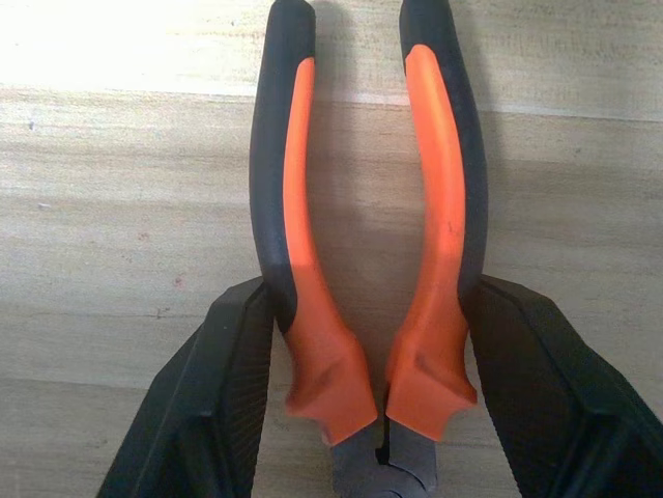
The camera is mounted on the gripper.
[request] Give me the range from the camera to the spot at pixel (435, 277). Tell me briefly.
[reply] The spot at pixel (435, 277) sits about 3.4 inches away.
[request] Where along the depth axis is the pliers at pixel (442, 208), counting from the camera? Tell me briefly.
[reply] That's 3.4 inches.
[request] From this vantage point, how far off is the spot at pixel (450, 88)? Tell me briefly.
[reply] Roughly 3.4 inches from the viewpoint.
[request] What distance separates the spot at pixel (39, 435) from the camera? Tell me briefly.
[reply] Approximately 4.2 inches.
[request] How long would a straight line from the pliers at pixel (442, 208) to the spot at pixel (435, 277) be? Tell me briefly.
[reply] About 0.6 inches.
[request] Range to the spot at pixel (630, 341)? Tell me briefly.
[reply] I'd estimate 4.2 inches.
